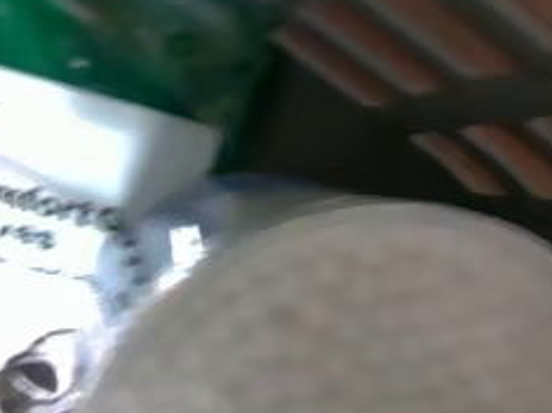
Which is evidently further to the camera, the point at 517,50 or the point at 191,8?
the point at 191,8

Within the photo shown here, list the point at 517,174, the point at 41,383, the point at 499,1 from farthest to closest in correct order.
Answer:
the point at 41,383 → the point at 517,174 → the point at 499,1

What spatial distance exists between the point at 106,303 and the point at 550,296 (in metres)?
0.092

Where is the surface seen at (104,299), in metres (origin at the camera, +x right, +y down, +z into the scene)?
(-0.037, 0.020, 0.160)

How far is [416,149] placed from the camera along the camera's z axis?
0.517 ft

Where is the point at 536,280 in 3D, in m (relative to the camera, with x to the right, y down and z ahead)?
(0.033, 0.010, 0.102)

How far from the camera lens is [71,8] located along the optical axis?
0.151 metres

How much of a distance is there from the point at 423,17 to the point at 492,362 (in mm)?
46

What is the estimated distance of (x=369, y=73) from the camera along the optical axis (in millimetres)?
135

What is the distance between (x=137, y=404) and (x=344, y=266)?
3.1 centimetres

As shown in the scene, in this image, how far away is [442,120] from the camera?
5.33 inches

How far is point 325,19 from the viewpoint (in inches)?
4.91

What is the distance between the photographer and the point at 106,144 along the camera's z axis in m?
0.158

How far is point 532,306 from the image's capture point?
0.102 metres

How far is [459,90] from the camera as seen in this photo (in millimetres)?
118

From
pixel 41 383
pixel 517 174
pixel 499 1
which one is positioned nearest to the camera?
pixel 499 1

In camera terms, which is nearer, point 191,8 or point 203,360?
point 203,360

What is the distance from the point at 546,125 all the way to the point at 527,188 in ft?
0.097

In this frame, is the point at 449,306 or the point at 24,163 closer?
the point at 449,306

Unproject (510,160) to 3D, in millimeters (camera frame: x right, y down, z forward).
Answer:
(39, -8, 132)

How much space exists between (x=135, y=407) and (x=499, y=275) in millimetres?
49

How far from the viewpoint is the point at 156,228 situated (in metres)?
0.154
